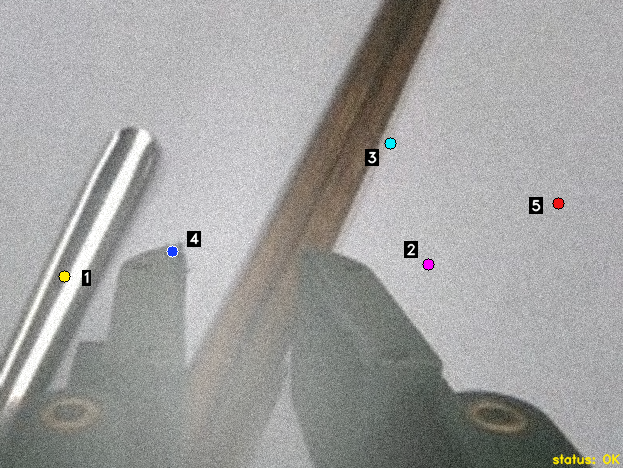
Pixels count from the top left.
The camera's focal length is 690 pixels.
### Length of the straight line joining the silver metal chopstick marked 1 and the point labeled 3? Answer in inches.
2.6

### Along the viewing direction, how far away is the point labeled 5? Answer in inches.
5.4

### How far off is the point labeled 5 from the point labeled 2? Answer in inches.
1.1

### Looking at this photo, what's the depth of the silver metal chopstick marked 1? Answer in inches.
4.4

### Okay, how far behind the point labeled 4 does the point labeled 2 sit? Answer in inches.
1.3

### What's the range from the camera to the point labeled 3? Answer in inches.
5.4

